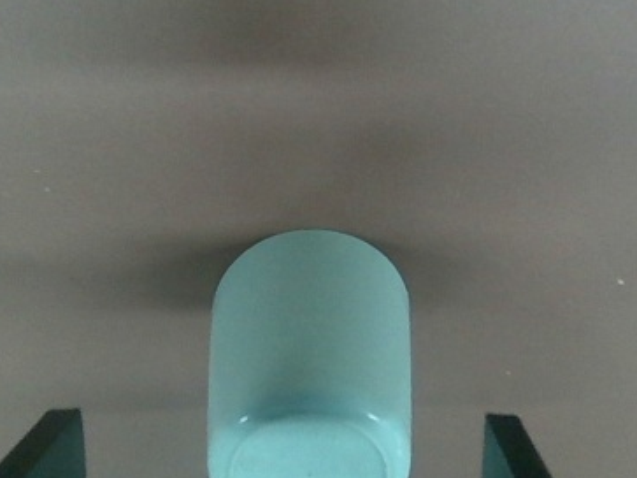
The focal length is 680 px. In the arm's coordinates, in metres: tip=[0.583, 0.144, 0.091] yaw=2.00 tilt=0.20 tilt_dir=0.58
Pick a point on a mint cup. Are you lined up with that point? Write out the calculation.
Mint cup: pixel (309, 391)
Where the gripper would land: (292, 394)
Offset right in the picture ≈ 0.004 m
Offset up in the picture ≈ 0.000 m
Picture right, in the arm's axes = (cos(yaw), sin(yaw)) = (cos(2.00), sin(2.00)) = (-0.416, 0.909)
Picture up, in the arm's axes = (-sin(yaw), cos(yaw)) = (-0.909, -0.416)
Move = offset right × picture right + offset up × picture up = 0.004 × (-0.416, 0.909) + 0.000 × (-0.909, -0.416) = (-0.002, 0.004) m
Goal = tip + move = (0.583, 0.144) + (-0.002, 0.004) = (0.581, 0.148) m
Length of the move = √((-0.002)² + 0.004²) = 0.004 m
Lined up (within 0.02 m)? 0.004 < 0.02, so yes
